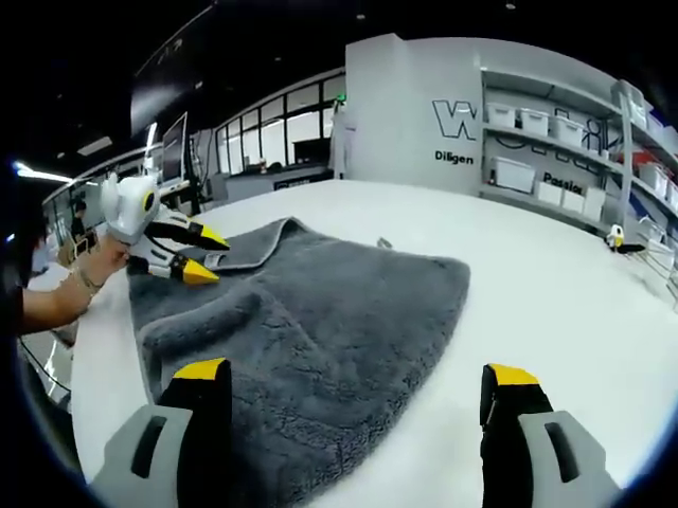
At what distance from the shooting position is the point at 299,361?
15.5 cm

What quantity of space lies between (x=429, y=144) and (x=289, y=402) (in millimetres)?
2736

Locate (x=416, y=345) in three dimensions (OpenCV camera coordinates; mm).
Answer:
(52, 66, 166)

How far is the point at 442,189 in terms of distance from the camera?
7.790ft

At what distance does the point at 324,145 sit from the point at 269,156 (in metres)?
2.039

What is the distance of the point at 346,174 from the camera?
9.162 ft

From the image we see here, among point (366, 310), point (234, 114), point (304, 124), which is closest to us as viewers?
point (366, 310)

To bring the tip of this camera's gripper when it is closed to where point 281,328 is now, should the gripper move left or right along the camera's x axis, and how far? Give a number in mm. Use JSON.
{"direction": "left", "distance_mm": 70}

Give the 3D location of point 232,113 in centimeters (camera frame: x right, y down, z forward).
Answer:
(-316.4, -398.0, 431.4)

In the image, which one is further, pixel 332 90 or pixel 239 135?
pixel 239 135

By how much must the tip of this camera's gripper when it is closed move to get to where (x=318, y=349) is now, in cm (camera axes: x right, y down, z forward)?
(-3.8, 1.4, 4.0)

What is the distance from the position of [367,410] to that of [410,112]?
2.848 m

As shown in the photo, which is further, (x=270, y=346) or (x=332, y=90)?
(x=332, y=90)

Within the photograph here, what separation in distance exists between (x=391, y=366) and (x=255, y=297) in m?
0.133

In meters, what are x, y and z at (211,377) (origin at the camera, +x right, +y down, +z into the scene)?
(-0.061, 0.050, 0.074)

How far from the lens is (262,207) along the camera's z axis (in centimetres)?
64.5

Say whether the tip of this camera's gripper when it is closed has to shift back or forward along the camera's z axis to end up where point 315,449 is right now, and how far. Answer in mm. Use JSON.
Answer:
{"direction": "back", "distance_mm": 32}

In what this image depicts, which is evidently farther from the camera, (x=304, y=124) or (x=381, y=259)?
(x=304, y=124)

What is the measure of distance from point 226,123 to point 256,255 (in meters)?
6.939

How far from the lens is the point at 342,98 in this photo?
3030mm

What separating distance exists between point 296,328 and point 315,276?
3.88 inches

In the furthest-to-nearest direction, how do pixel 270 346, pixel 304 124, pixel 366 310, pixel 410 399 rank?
pixel 304 124, pixel 366 310, pixel 270 346, pixel 410 399

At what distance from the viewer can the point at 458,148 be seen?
2.063 metres

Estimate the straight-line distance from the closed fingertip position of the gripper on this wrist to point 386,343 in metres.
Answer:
0.047

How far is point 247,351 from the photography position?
15.8 centimetres

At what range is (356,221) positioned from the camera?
0.477 meters

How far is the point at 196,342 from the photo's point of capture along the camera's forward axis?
150mm
